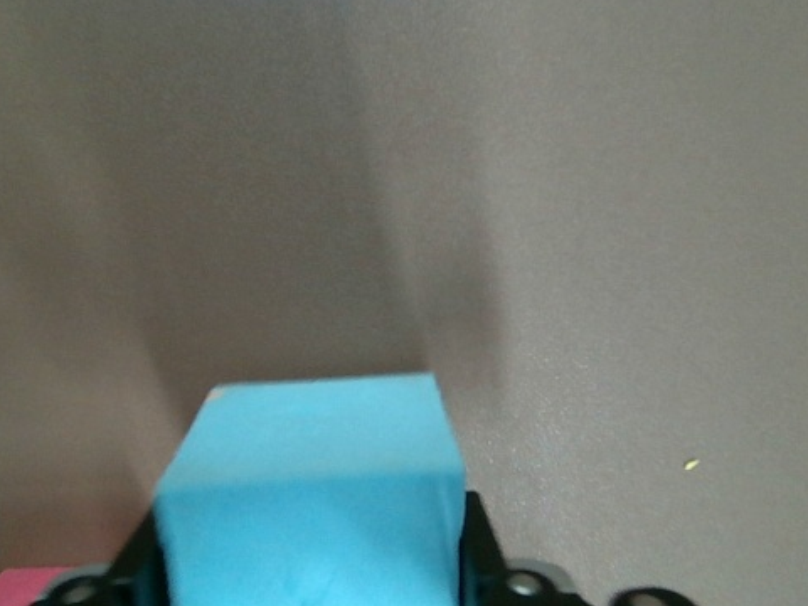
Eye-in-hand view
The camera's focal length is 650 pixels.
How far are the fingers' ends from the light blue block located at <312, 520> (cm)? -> 3.1
